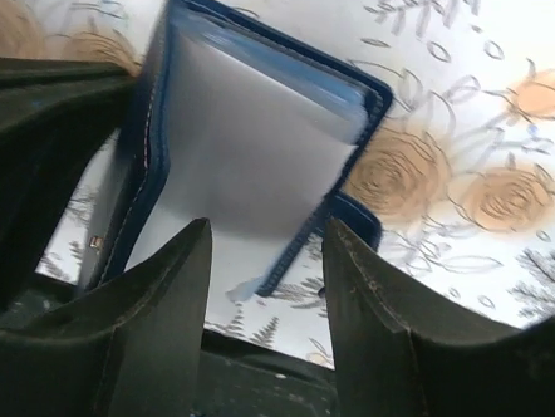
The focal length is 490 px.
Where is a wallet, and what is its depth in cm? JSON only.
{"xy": [246, 131], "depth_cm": 15.3}
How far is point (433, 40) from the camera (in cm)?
14.5
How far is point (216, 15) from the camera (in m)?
0.150
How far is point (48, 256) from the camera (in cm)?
22.7
